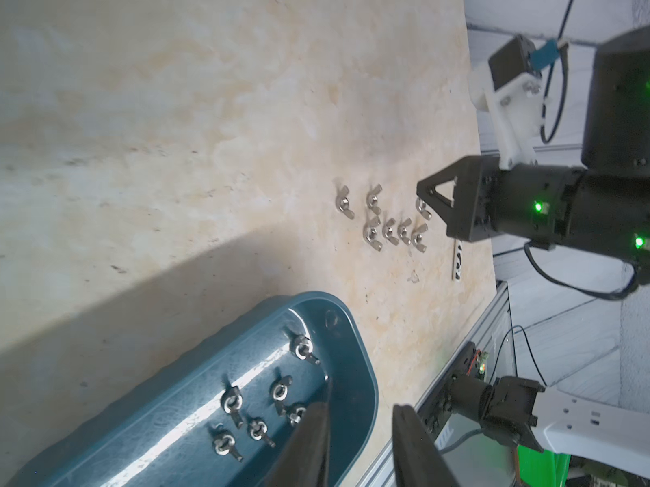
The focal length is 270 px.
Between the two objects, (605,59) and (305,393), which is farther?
(305,393)

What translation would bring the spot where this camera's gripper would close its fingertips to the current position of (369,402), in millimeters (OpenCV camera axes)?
(35, 92, 166)

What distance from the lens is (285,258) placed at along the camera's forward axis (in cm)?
27.0

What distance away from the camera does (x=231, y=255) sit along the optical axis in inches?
9.40

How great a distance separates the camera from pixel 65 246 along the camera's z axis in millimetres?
181

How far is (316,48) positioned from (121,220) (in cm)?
23.3

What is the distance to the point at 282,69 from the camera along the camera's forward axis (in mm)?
266

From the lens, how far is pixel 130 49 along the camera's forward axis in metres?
0.199

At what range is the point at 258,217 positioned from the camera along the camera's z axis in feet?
0.831

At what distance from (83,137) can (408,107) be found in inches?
13.96

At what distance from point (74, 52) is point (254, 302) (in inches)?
7.54

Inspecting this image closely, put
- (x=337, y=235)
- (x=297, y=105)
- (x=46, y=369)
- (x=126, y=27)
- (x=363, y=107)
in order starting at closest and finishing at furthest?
(x=46, y=369)
(x=126, y=27)
(x=297, y=105)
(x=337, y=235)
(x=363, y=107)

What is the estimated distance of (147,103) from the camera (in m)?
0.205

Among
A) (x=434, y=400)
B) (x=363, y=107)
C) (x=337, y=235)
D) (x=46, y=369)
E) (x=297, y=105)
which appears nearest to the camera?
(x=46, y=369)

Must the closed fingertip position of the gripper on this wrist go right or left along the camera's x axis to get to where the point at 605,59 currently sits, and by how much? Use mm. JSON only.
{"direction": "right", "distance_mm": 128}

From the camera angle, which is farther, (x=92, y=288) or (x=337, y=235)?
(x=337, y=235)

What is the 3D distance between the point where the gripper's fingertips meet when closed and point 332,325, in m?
0.161

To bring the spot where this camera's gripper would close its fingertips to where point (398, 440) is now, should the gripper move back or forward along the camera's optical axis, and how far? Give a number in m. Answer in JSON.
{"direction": "back", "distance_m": 0.018}

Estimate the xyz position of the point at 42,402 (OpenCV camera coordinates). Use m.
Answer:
(-0.166, 0.088, 0.174)

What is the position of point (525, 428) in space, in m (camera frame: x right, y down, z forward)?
(0.270, 0.234, 0.334)

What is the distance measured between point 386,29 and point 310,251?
11.38 inches

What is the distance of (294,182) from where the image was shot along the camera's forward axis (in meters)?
0.275

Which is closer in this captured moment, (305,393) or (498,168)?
(498,168)

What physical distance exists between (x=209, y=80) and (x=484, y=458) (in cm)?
82.9

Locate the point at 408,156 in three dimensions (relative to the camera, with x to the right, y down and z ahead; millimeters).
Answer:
(122, -116, 387)

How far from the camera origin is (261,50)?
0.832ft

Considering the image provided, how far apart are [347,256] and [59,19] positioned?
265mm
